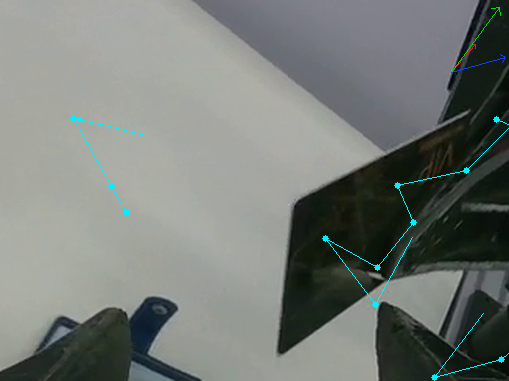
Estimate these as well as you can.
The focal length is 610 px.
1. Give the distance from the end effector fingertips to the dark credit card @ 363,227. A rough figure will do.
2 inches from the fingertips.
